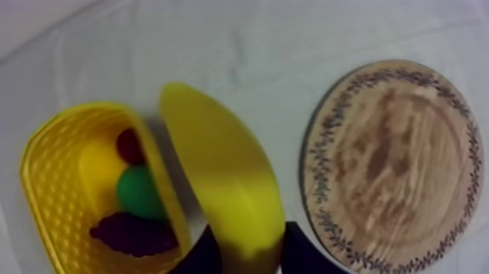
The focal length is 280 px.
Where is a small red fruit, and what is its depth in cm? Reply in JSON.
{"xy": [129, 144], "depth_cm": 33.3}
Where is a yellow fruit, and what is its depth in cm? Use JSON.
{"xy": [98, 167], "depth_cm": 35.8}
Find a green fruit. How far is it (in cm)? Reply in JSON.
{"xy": [138, 191], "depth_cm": 32.1}
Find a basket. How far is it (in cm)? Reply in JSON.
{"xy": [41, 149], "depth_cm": 28.2}
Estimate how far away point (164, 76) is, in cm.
36.1
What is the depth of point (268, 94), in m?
0.354
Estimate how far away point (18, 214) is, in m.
0.380
